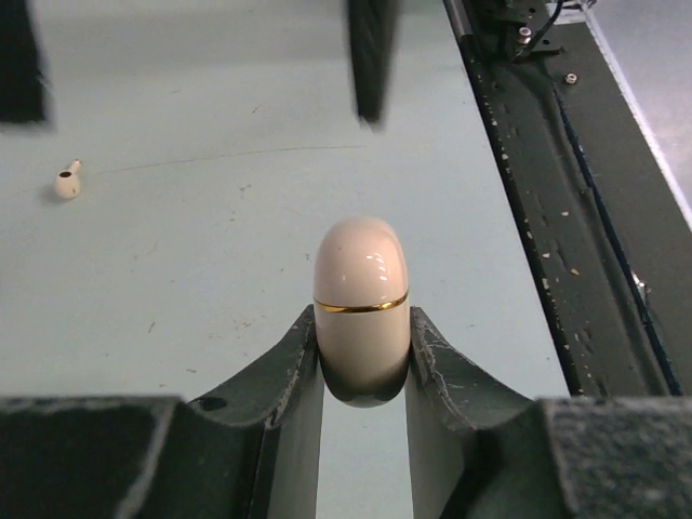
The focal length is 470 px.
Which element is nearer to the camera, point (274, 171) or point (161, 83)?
point (274, 171)

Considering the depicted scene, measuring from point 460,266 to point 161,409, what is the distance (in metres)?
0.280

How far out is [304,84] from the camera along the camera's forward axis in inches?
14.57

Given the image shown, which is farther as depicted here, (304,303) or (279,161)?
(279,161)

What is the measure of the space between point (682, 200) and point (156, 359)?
1.234 ft

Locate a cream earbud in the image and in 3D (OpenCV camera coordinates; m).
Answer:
(67,182), at (-0.184, -0.051, 0.318)

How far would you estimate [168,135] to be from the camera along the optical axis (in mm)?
346

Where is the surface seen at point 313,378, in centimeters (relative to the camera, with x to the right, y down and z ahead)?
(-0.7, 2.6, 10.3)

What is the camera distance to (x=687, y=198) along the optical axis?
12.89 inches

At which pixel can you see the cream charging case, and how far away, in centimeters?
[361, 281], 10.1 centimeters

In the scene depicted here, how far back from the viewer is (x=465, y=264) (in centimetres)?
30.5

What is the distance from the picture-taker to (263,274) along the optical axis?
0.300 metres

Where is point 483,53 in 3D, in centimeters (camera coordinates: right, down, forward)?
(11.6, -17.4, 38.4)

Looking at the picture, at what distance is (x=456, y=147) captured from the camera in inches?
13.65

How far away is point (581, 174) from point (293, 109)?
222 millimetres

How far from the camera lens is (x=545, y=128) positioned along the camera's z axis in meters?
0.353

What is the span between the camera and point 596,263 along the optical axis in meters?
0.304

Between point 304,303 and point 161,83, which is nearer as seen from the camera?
point 304,303

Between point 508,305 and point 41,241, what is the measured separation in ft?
0.989
